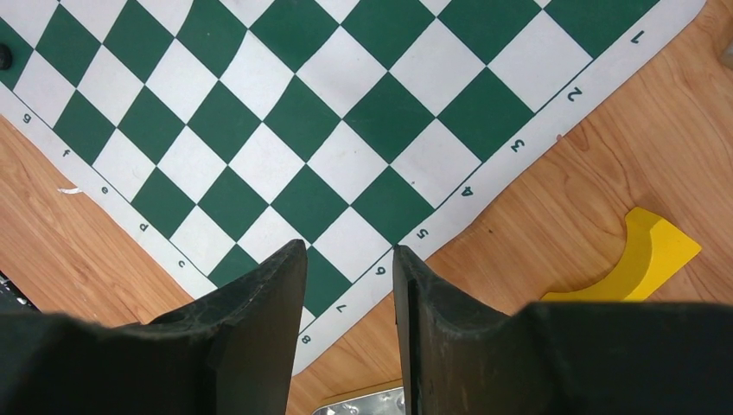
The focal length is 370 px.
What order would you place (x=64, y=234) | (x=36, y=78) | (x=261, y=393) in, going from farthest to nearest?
(x=64, y=234)
(x=36, y=78)
(x=261, y=393)

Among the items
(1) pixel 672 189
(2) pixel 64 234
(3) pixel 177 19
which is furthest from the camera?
(2) pixel 64 234

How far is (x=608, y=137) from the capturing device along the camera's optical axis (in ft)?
0.636

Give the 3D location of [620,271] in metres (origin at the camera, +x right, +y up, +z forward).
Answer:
(0.142, -0.036, 0.203)

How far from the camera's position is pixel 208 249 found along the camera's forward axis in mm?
254

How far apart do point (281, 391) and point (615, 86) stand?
207mm

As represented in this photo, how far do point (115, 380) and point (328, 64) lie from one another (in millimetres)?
197

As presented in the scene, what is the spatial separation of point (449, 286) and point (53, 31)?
0.297 meters

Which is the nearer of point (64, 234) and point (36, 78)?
point (36, 78)

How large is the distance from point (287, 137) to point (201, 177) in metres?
0.067

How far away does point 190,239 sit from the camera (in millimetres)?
255

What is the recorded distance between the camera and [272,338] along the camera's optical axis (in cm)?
9.5

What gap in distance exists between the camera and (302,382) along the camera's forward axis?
0.265 metres

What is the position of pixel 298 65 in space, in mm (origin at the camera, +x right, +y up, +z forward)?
(-37, 81, 214)

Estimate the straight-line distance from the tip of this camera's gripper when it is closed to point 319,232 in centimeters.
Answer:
8.9

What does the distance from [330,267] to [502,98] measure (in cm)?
14.3

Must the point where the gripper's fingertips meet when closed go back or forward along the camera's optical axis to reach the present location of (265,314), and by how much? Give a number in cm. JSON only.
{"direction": "back", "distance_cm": 6.0}

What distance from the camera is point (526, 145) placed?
20.2 cm

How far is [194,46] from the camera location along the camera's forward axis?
0.733 feet

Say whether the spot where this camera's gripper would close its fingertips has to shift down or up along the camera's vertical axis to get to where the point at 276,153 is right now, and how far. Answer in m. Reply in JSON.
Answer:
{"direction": "up", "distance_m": 0.050}

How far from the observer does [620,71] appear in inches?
7.29

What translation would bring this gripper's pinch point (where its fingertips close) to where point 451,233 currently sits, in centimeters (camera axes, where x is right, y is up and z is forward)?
(5.8, 0.1, 6.9)

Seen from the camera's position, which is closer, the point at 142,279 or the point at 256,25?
the point at 256,25

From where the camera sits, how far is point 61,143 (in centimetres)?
25.6

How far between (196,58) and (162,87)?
31mm

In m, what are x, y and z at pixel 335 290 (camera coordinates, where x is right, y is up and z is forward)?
(-0.018, -0.056, 0.243)

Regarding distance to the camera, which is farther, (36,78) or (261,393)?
(36,78)
